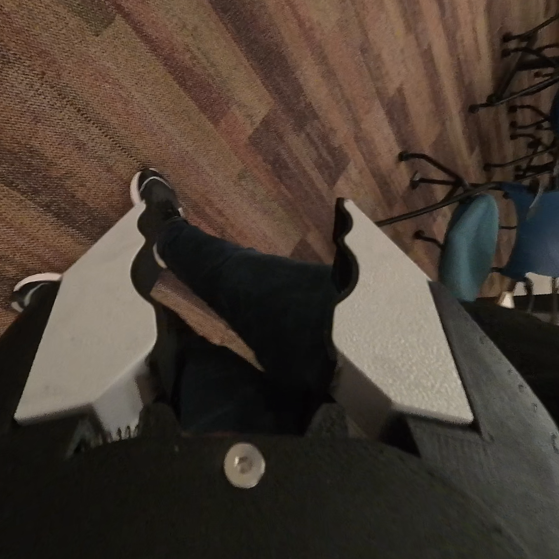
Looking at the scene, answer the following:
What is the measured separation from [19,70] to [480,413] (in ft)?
3.18

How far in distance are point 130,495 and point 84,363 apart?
2.9 cm

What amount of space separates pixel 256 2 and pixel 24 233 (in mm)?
976

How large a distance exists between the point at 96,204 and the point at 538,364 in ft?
3.03

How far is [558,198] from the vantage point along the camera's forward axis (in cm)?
137.7

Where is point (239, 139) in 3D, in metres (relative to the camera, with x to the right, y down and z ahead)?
(-0.144, -0.492, 1.072)

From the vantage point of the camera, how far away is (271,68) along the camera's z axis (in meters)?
1.06

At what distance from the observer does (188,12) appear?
82.2cm

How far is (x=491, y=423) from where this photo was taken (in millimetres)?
66

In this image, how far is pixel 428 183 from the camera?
1.90 metres

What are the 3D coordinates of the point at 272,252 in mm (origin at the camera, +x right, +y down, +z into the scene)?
(-39, -130, 1358)

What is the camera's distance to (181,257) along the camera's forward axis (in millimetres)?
772

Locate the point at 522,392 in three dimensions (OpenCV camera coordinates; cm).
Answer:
(4.5, 2.0, 7.2)

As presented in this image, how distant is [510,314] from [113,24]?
0.99 m

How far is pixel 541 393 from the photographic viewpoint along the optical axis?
0.27m

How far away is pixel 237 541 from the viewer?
0.05 meters

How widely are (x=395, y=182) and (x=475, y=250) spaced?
0.54 m

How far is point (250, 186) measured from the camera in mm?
1176
